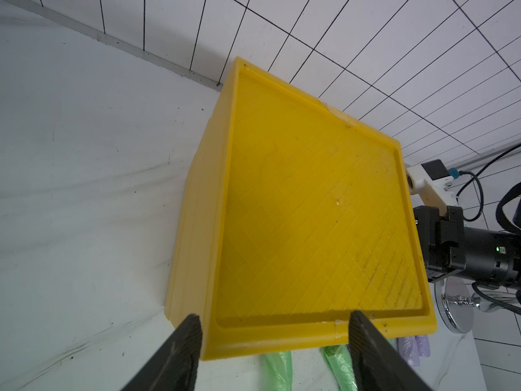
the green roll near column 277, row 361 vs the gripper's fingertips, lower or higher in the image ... Lower.
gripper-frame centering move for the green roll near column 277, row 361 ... 11 millimetres right, then 237 millimetres down.
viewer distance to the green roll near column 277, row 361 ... 300 millimetres.
